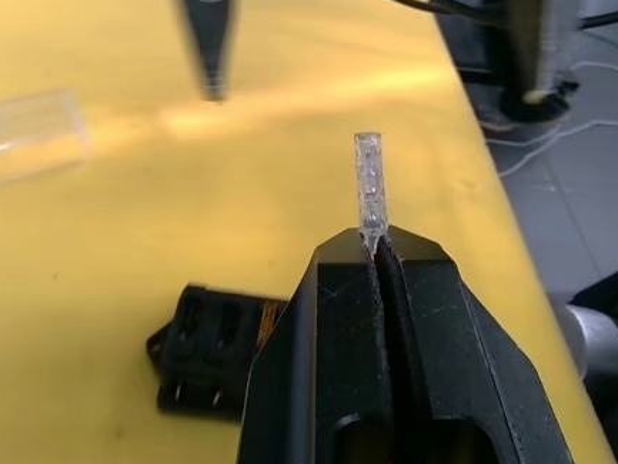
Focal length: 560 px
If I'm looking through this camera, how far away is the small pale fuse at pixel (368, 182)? 10.3 centimetres
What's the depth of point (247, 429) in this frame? 6.3 centimetres
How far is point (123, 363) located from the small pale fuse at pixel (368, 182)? 14.1 centimetres
